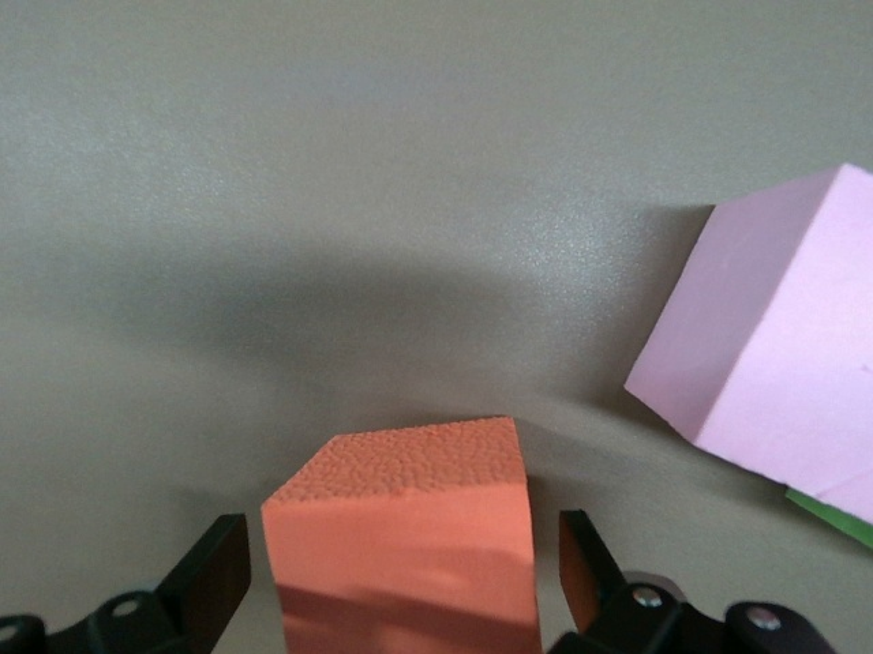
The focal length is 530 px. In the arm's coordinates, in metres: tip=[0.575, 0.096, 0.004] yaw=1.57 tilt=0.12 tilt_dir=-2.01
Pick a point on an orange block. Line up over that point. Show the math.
Orange block: pixel (403, 512)
Where the gripper would land: (405, 521)
Offset right in the picture ≈ 0.009 m
Offset up in the picture ≈ 0.026 m
Picture right, in the arm's axes = (cos(yaw), sin(yaw)) = (cos(1.57), sin(1.57)) = (0.001, 1.000)
Picture up, in the arm's axes = (-sin(yaw), cos(yaw)) = (-1.000, 0.001)
Move = offset right * picture right + offset up * picture up = 0.009 * (0.001, 1.000) + 0.026 * (-1.000, 0.001) = (-0.026, 0.009) m
Goal = tip + move = (0.575, 0.096) + (-0.026, 0.009) = (0.549, 0.105) m
Length of the move = sqrt((-0.026)^2 + 0.009^2) = 0.028 m
Lined up to begin with (within 0.02 m)? 0.028 >= 0.02, so no
